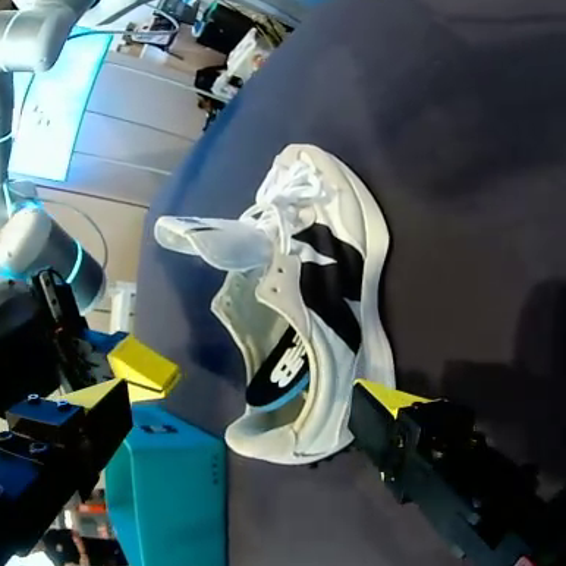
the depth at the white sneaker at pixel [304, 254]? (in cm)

roughly 20.7 cm

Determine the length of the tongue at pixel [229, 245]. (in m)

roughly 0.080 m

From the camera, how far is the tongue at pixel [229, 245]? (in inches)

roughly 7.0 in

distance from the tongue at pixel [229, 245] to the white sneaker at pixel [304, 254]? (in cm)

roughly 5.7 cm

